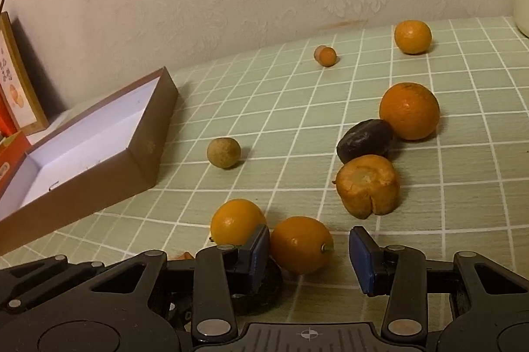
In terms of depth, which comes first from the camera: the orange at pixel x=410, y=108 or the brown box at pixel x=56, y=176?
Pretty sure it's the orange.
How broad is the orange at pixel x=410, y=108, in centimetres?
I'd put it at 4.2 centimetres.
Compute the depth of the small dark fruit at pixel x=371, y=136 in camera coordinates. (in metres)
That's 0.201 metres.
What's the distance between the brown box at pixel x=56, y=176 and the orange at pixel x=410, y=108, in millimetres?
It comes to 479 millimetres.
